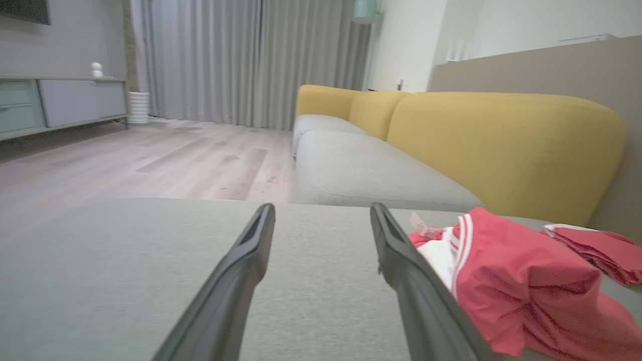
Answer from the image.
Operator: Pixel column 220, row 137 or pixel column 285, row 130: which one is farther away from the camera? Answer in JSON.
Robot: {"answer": "pixel column 285, row 130"}
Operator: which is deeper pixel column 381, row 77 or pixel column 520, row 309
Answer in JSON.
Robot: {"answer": "pixel column 381, row 77"}
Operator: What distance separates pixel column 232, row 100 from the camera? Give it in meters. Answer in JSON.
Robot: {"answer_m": 3.5}
